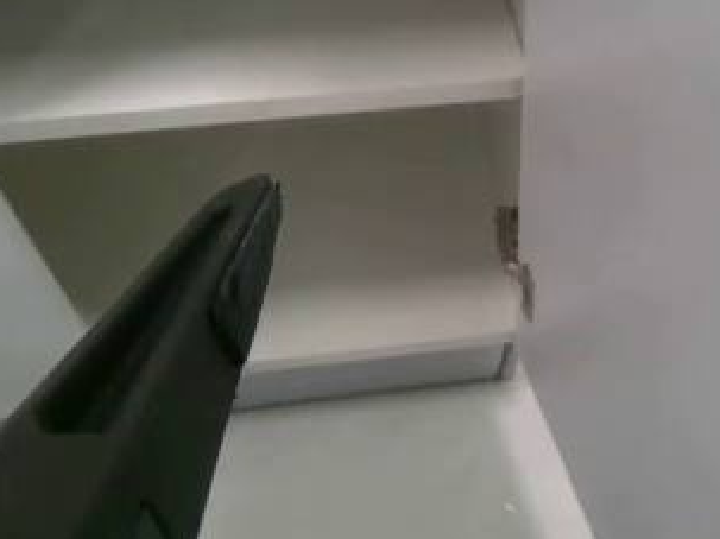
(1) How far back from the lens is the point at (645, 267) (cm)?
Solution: 36.8 cm
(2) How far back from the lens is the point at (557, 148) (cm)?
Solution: 46.5 cm
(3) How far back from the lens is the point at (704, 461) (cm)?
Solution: 35.1 cm
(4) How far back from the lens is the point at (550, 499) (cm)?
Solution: 72.6 cm
